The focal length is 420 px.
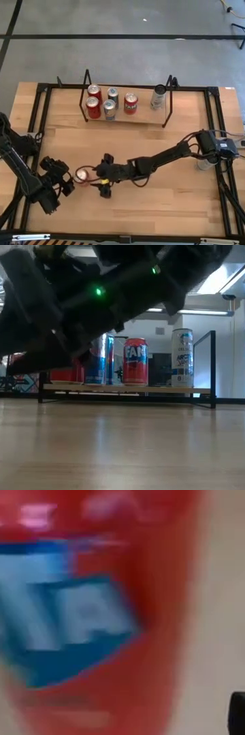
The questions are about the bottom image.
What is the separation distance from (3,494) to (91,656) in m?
0.043

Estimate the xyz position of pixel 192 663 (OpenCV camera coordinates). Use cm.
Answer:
(2.9, 2.2, 18.6)

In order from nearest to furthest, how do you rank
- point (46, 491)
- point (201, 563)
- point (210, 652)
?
point (46, 491), point (210, 652), point (201, 563)

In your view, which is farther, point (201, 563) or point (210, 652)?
point (201, 563)

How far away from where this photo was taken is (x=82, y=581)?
8.7 centimetres

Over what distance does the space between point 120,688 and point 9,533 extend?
0.053 meters

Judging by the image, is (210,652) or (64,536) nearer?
(64,536)

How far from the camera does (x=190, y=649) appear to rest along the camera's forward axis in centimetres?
19.1

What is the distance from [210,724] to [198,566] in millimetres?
90

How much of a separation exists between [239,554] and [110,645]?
150 mm

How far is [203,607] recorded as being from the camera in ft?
0.680

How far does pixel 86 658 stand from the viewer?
0.102 metres

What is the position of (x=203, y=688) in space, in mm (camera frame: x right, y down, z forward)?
(33, 31, 177)

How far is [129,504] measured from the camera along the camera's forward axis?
8.2 centimetres

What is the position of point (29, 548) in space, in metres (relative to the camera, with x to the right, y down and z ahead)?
(-0.018, -0.012, 0.081)

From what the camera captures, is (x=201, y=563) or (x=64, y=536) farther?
(x=201, y=563)

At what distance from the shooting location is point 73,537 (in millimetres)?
81

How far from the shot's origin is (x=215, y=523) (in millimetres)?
251

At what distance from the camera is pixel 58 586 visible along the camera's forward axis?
87 millimetres

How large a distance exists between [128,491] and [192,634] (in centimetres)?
12.4

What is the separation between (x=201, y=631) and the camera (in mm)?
198

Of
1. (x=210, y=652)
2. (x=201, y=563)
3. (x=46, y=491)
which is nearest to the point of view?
(x=46, y=491)

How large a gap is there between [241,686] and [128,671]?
0.272 ft
